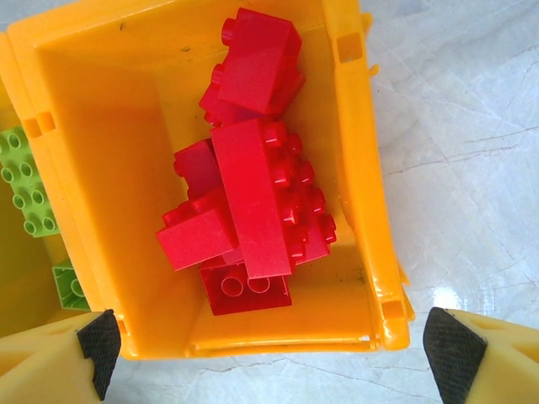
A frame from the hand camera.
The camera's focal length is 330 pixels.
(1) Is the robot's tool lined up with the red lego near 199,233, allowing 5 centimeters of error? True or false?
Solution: true
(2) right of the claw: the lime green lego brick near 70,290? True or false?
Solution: false
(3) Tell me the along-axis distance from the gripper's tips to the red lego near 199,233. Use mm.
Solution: 50 millimeters
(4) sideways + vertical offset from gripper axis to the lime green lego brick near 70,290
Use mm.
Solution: left by 134 millimeters, then down by 79 millimeters
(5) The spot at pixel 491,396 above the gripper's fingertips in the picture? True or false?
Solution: false
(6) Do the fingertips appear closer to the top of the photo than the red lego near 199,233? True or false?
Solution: false
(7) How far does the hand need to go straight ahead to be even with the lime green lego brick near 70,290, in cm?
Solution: 10.5 centimeters
